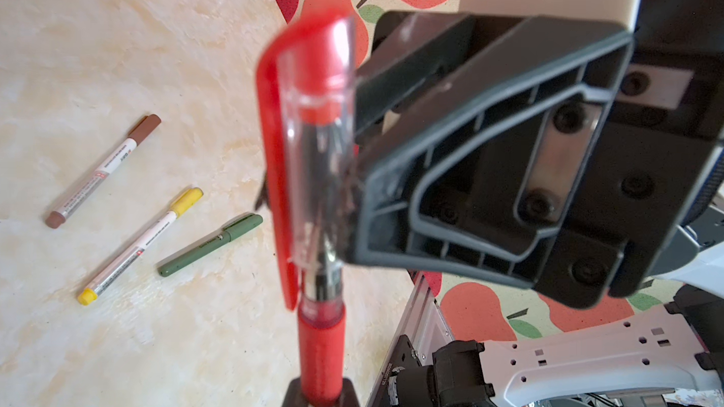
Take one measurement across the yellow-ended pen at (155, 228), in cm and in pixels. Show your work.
Real size ≈ 14.0 cm
Endpoints: (80, 302), (198, 188)
Size in pixels = sqrt((198 - 80)^2 + (302 - 188)^2) = 164 px
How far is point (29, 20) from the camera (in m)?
0.29
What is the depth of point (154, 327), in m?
0.28
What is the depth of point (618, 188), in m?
0.09
